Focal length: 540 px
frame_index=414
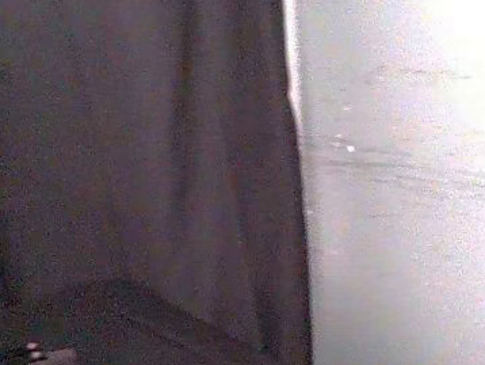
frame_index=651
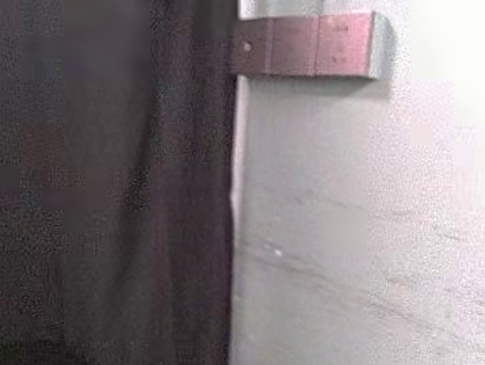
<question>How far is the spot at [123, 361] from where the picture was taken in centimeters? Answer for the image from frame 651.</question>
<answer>97.5</answer>
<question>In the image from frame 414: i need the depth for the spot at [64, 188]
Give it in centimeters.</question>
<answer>81.1</answer>
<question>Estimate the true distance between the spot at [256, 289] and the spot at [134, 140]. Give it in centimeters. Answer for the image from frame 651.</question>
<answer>34.5</answer>
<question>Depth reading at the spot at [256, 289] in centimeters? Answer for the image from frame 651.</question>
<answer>97.3</answer>
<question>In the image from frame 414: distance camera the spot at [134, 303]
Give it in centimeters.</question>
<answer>77.0</answer>
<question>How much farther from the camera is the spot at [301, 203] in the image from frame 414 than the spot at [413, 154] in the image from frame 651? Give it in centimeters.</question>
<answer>13.6</answer>
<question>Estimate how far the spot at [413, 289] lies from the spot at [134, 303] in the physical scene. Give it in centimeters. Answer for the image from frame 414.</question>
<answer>41.5</answer>
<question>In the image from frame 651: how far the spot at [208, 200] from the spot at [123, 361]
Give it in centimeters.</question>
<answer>34.7</answer>
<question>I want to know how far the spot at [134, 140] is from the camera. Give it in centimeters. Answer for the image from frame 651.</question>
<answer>91.2</answer>
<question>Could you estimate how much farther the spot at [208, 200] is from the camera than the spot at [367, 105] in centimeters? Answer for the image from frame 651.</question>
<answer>15.3</answer>
